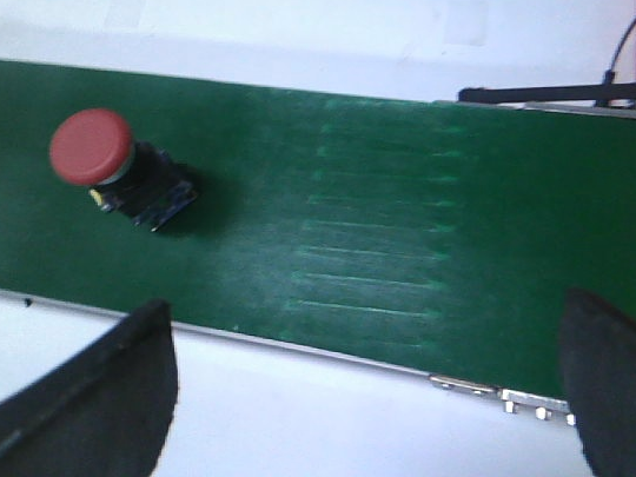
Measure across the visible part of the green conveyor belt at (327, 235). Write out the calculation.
Physical size ≈ 14.0 cm
Opposite edges: (317, 346), (340, 96)
Size in the image = √((340 - 317)² + (346 - 96)²) = 251 px
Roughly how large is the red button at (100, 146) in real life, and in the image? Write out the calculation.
Physical size ≈ 3.6 cm
Opposite edges: (50, 146), (131, 146)
Size in the image = 131 - 50 = 81 px
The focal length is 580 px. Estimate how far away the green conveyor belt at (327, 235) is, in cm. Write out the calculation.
Distance = focal length × physical size / size in the image = 580 × 14.0 / 251 = 32.4 cm
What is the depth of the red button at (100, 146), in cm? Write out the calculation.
Distance = focal length × physical size / size in the image = 580 × 3.6 / 81 = 25.8 cm
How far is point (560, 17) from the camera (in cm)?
41.9
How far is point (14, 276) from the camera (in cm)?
32.4
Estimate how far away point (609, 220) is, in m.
0.291
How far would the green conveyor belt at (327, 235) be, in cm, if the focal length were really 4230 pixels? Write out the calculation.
Distance = focal length × physical size / size in the image = 4230 × 14.0 / 251 = 235.9 cm
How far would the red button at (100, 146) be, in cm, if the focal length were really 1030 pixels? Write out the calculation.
Distance = focal length × physical size / size in the image = 1030 × 3.6 / 81 = 45.8 cm
